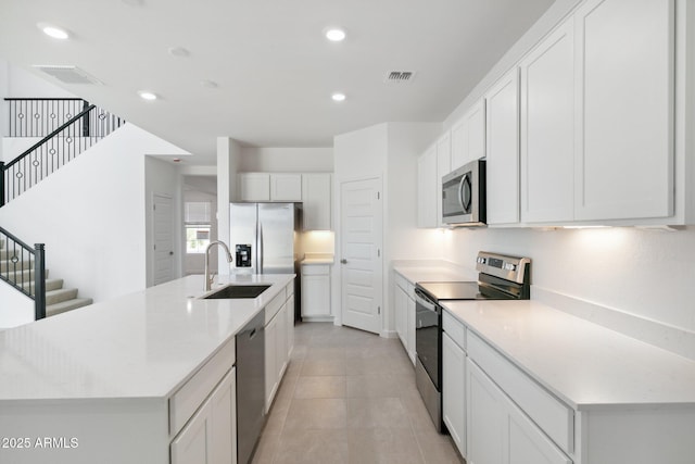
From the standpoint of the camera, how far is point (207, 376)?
1.33 m

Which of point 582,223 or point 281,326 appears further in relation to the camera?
point 281,326

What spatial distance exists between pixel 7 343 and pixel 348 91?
10.1ft

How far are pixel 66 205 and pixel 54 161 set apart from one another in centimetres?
104

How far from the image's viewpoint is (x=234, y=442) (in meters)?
1.63

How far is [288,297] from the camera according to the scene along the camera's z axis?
3.19 meters

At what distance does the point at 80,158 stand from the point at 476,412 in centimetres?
693

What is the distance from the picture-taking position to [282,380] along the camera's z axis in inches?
120

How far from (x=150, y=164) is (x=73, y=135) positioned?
1710mm

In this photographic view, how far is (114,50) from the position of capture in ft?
8.50

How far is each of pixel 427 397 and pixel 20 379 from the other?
7.54ft

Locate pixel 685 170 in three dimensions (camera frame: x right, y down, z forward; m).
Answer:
(0.93, -0.17, 0.91)

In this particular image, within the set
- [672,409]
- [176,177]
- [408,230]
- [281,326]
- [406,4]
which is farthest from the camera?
[176,177]

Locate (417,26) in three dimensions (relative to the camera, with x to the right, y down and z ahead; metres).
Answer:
(0.49, -1.42, 2.28)

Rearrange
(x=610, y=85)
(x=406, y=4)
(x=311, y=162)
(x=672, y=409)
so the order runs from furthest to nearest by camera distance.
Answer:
(x=311, y=162) > (x=406, y=4) > (x=610, y=85) > (x=672, y=409)

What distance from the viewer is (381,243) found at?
170 inches

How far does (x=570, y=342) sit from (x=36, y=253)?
5.95 metres

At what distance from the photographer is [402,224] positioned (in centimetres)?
427

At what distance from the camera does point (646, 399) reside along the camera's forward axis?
939 millimetres

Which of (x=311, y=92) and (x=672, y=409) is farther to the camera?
(x=311, y=92)

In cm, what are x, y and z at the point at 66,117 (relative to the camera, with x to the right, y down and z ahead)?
(-567, -230, 666)

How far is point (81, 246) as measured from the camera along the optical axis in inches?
223

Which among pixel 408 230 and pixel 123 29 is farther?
pixel 408 230
